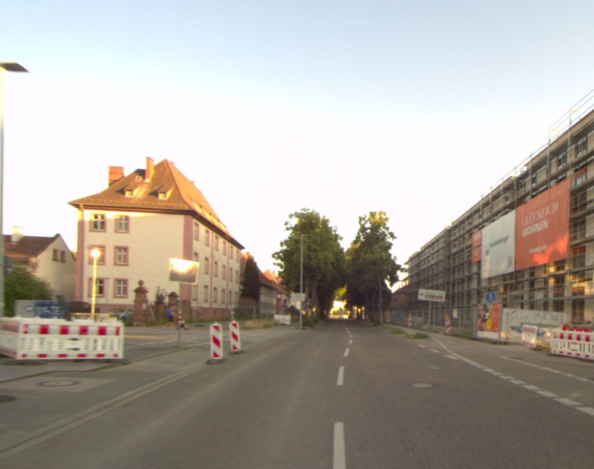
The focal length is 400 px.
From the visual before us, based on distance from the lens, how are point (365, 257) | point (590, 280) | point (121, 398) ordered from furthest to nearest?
1. point (365, 257)
2. point (590, 280)
3. point (121, 398)

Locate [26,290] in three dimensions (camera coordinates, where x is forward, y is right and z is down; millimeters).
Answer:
(17106, -9500, 2268)

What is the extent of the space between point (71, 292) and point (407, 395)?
169 feet

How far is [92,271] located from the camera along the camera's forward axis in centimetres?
4603

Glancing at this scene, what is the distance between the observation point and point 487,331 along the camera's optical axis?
20.5 m

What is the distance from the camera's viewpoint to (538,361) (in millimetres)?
13220

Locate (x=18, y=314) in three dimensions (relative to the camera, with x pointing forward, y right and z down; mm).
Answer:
(16724, -9665, 3069)

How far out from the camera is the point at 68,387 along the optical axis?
9007 millimetres

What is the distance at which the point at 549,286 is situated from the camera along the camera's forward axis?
99.2ft

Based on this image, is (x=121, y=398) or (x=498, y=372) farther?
(x=498, y=372)

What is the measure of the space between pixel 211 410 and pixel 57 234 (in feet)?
162

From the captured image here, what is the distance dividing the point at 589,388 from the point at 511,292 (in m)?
33.9

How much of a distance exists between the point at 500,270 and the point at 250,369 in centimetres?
3478

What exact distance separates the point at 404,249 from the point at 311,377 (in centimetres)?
5050

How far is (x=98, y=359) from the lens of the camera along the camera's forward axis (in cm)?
1172

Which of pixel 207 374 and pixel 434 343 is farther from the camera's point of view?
pixel 434 343

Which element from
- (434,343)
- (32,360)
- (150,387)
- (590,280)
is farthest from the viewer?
(590,280)

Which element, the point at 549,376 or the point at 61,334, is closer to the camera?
the point at 549,376

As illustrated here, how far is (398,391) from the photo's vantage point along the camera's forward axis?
7.95 m

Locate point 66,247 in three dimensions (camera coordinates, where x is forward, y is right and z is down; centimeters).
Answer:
(5128, -2418, 205)

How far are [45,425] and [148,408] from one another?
146 cm

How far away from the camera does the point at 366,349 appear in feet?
56.6

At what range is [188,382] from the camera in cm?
1017
